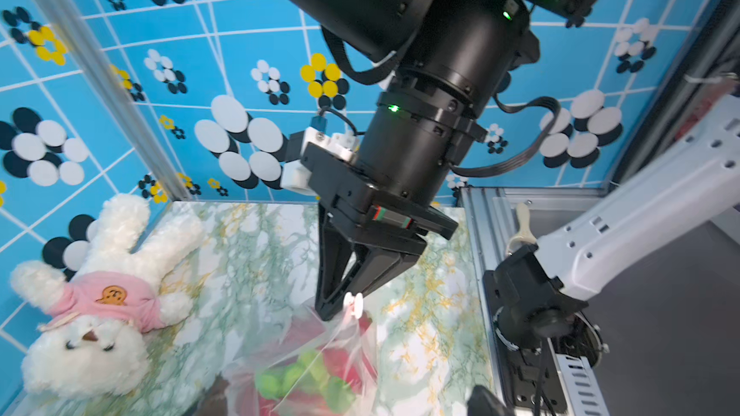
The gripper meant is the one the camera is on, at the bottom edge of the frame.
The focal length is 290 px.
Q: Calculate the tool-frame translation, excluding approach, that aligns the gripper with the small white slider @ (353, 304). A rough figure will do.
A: right: 1 centimeter; down: 4 centimeters
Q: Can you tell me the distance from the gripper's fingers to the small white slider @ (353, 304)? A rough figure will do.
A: 10 centimeters
